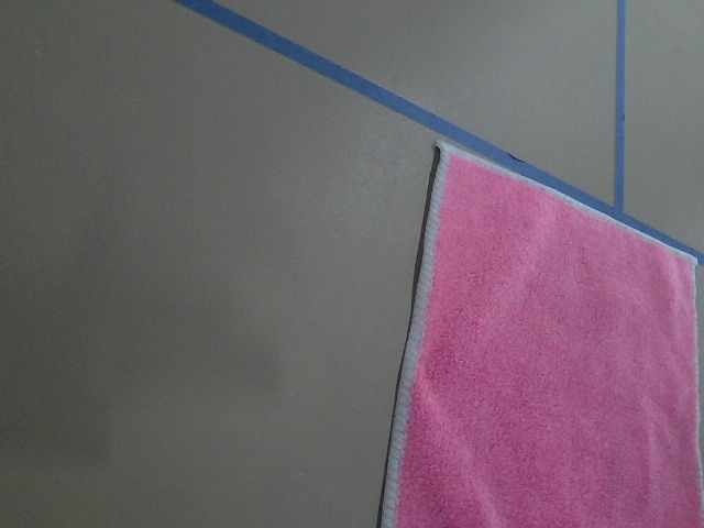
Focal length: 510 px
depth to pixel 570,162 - 34.6 centimeters
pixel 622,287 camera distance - 34.0 centimeters
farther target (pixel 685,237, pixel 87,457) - pixel 685,237
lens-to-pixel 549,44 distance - 35.9 centimeters
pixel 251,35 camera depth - 25.6 centimeters
